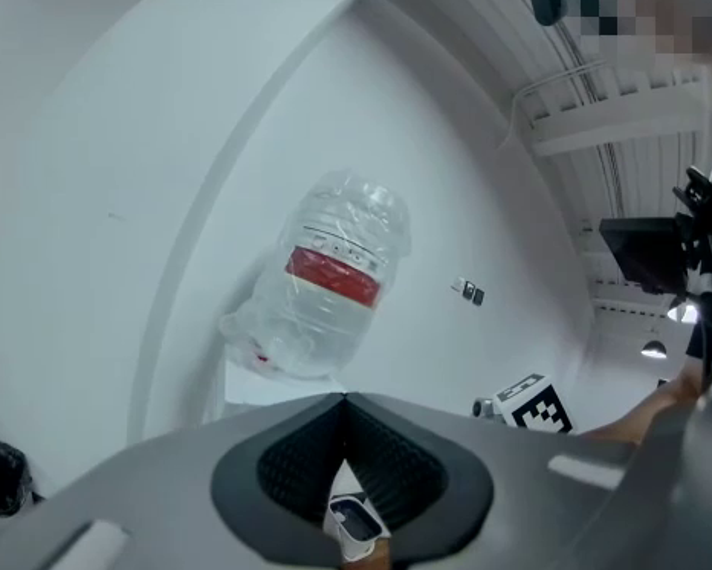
Which lies at a shorter distance from the camera: the spot at pixel (508, 147) or the spot at pixel (286, 365)? -> the spot at pixel (286, 365)
Measure the straight-line distance from the bottle @ (332, 275) to the spot at pixel (358, 437). -> 37.8 cm
Need depth of the bottle @ (332, 275) from the camera. -> 45.9 cm
The spot at pixel (407, 196) or the spot at pixel (529, 129), farther from camera? -> the spot at pixel (529, 129)
